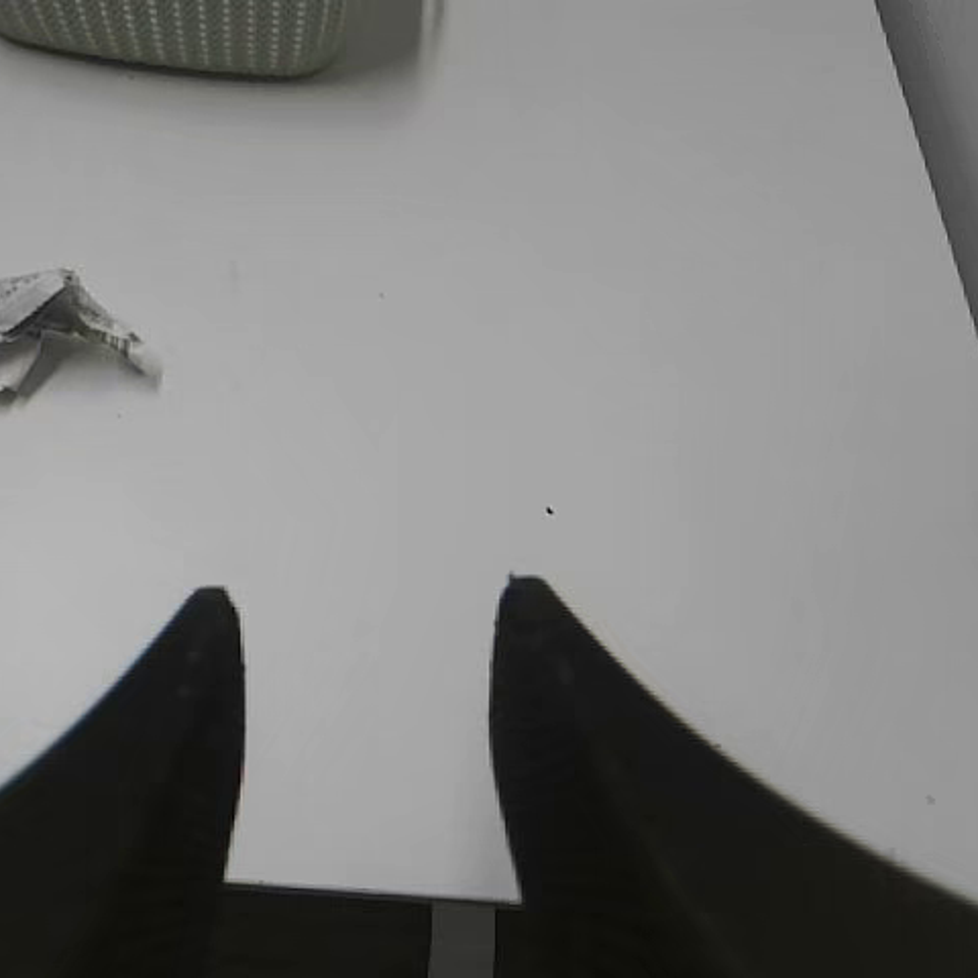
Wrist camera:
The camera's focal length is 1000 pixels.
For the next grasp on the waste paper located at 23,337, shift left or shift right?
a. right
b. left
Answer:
b
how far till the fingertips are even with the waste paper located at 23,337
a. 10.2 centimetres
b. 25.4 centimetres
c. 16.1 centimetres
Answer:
b
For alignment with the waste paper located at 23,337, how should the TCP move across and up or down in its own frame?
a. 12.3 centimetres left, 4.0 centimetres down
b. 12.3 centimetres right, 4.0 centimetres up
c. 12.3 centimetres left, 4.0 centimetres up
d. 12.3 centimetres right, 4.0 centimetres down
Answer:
a
